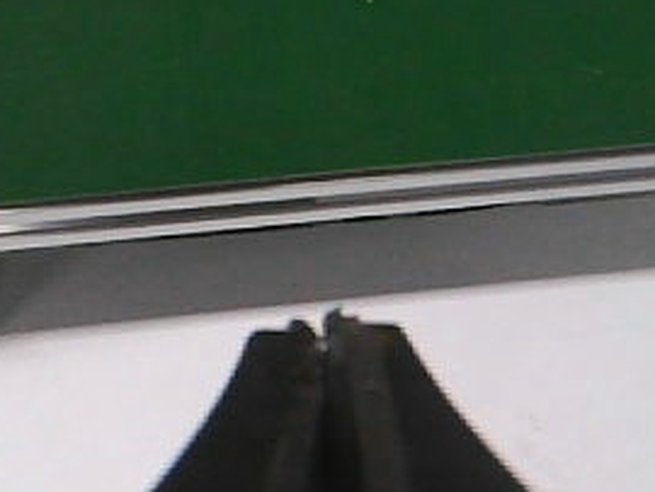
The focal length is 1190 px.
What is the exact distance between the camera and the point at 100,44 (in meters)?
0.358

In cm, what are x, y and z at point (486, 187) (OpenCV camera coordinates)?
(4.7, -1.7, 34.8)

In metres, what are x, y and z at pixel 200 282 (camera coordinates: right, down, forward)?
(-0.042, 0.012, 0.397)

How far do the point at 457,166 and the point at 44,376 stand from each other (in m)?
0.144

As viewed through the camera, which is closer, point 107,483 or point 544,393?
point 107,483

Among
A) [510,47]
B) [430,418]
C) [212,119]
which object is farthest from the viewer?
[510,47]

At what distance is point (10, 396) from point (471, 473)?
30.3cm

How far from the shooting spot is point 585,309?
15.86 inches

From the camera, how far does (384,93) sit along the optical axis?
353 mm

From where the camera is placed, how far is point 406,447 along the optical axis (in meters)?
0.093

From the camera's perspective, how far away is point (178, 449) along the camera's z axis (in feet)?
1.198

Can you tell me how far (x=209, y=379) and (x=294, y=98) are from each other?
0.094 meters

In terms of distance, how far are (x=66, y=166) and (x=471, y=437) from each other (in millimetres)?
255

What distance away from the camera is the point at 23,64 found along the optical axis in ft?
1.157

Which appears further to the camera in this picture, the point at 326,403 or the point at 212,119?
the point at 212,119

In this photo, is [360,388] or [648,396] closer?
[360,388]

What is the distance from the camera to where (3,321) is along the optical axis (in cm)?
38.4

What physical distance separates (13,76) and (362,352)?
264 mm

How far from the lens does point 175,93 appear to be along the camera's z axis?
349mm

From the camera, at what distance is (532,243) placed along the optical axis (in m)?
0.415

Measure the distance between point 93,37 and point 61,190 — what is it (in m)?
0.057

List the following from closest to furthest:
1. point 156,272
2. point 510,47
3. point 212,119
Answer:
point 212,119
point 510,47
point 156,272

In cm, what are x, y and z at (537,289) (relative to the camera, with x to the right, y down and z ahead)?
(7.1, 1.4, 40.6)
